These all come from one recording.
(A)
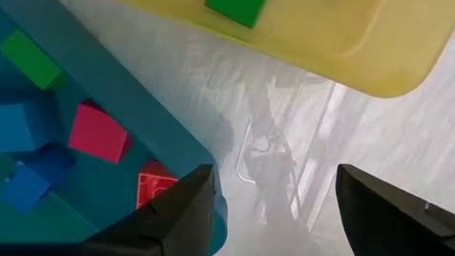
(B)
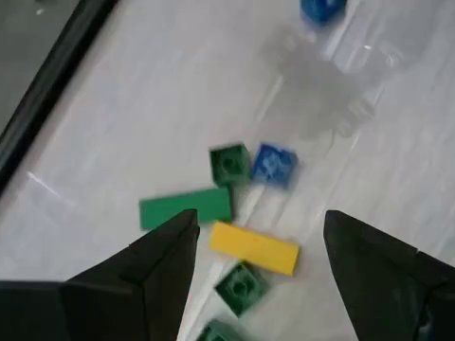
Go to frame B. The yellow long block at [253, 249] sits 10.2 inches from the camera.
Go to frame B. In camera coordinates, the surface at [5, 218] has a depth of 14.4 inches.
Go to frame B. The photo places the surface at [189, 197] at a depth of 11.2 inches.
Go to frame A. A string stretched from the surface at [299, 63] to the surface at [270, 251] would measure 6.0 inches.
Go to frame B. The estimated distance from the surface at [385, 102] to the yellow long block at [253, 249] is 6.8 inches.
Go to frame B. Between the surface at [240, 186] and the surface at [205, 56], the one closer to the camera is the surface at [240, 186].
